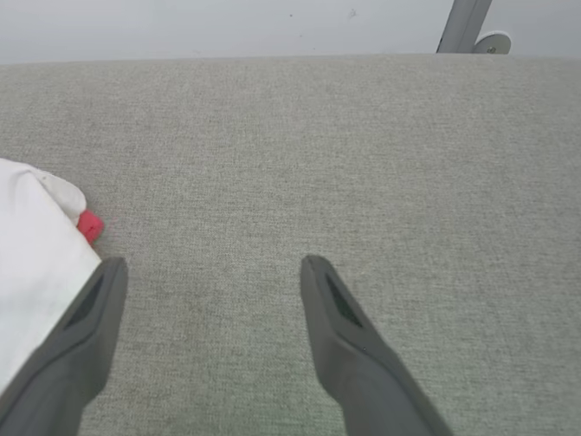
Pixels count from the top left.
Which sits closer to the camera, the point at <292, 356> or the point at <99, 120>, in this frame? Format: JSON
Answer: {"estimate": "point at <292, 356>"}
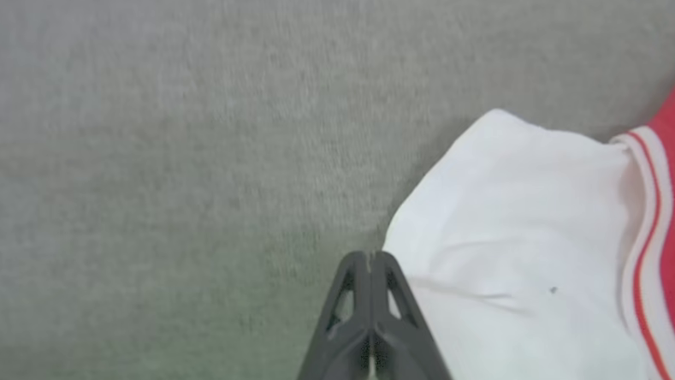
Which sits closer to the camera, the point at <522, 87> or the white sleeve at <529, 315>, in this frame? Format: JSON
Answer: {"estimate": "white sleeve at <529, 315>"}
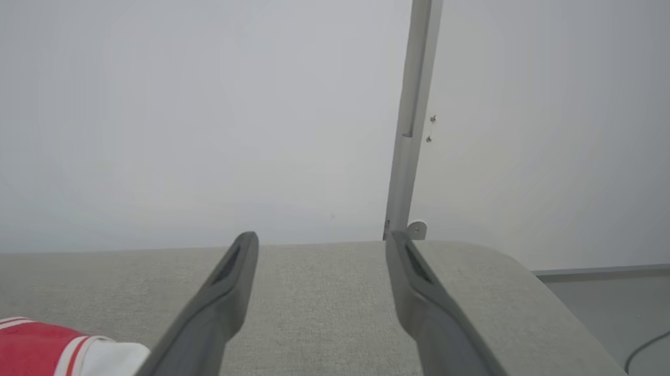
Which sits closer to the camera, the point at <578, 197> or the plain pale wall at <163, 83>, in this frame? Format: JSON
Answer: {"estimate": "plain pale wall at <163, 83>"}
